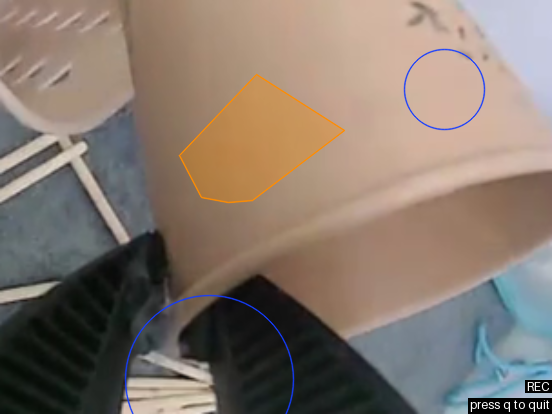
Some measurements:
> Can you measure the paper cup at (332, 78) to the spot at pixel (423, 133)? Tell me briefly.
~1.5 cm
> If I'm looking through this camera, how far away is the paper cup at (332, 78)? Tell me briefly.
Roughly 10.7 cm.
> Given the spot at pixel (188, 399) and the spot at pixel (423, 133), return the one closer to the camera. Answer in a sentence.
Pretty sure it's the spot at pixel (423, 133).
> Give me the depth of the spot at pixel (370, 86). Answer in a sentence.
The depth is 10.6 cm.
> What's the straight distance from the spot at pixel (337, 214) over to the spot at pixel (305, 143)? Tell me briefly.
Around 1.2 cm, point to point.
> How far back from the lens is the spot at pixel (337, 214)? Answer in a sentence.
The camera is 10.0 cm from the spot at pixel (337, 214).
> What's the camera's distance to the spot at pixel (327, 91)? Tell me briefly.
10.7 cm or so.
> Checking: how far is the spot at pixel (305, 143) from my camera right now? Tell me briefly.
Estimated at 10.5 cm.
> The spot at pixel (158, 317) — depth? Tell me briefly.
Looks like 12.3 cm.
